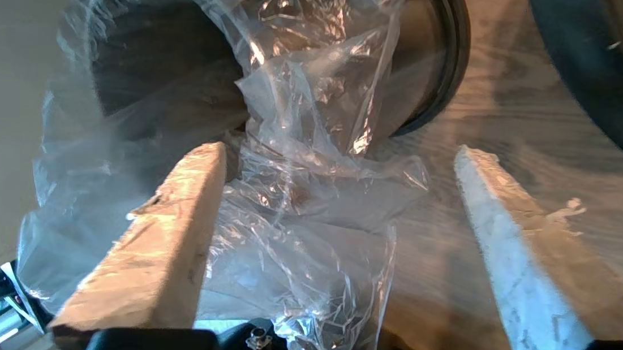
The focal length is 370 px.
What's farther from the viewpoint: the spot at <3, 60> or the spot at <559, 191>?
The spot at <3, 60>.
Along the viewing direction, how far away is the spot at <602, 161>?
About 371 millimeters.
Which sits in front relative to the camera, the spot at <28, 72> or the spot at <428, 13>?
The spot at <428, 13>.
If I'm looking through this camera, how far away is the spot at <563, 159>?
About 392 millimeters.
Is distance camera to the spot at <415, 154> smaller than 600 millimeters?
Yep.
I want to know how far the spot at <415, 154> is from the spot at <28, 72>.
About 583 millimeters.
